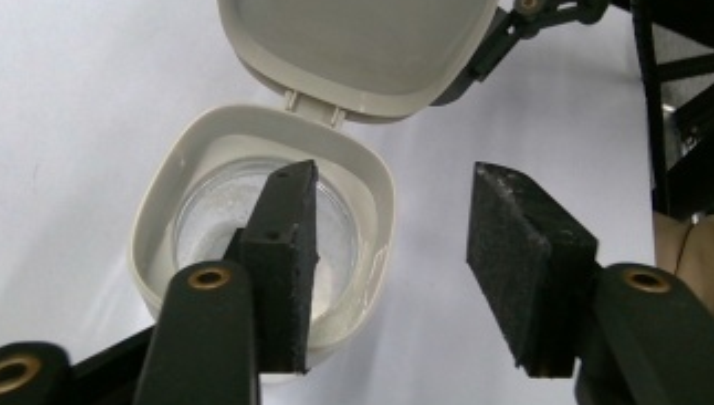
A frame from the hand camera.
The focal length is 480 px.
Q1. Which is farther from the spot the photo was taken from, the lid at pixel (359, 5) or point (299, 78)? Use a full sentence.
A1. When the lid at pixel (359, 5) and point (299, 78) are compared by camera distance, the farther is point (299, 78).

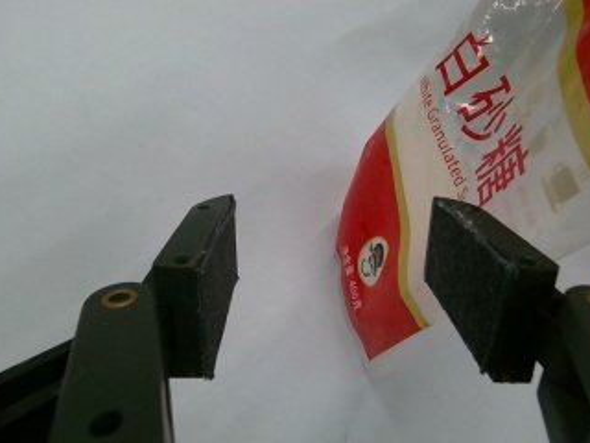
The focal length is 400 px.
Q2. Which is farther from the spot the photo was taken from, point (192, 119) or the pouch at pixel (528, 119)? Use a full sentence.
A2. When point (192, 119) and the pouch at pixel (528, 119) are compared by camera distance, the farther is point (192, 119).

